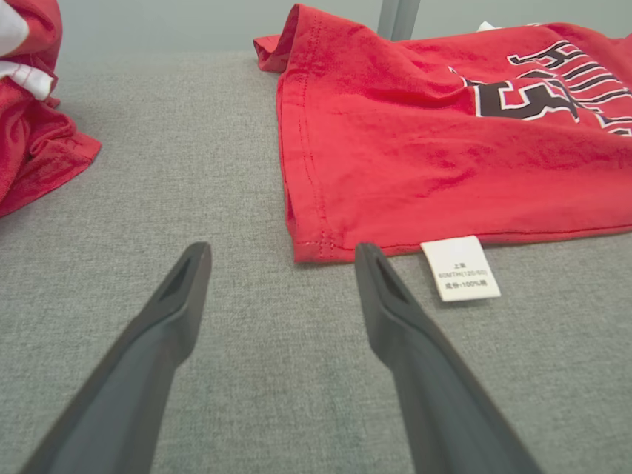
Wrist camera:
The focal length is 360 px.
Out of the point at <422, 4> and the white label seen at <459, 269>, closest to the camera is the white label seen at <459, 269>.
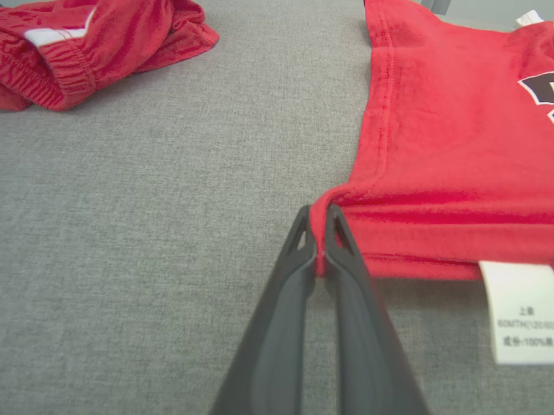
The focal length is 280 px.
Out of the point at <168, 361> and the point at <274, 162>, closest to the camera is the point at <168, 361>.
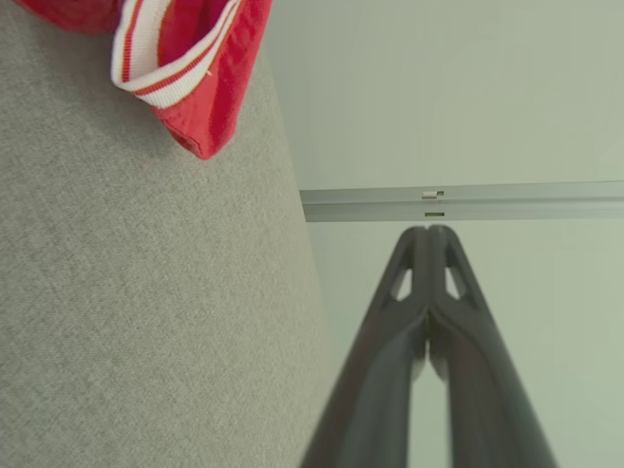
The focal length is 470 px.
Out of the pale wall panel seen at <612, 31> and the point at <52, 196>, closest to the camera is the point at <52, 196>.
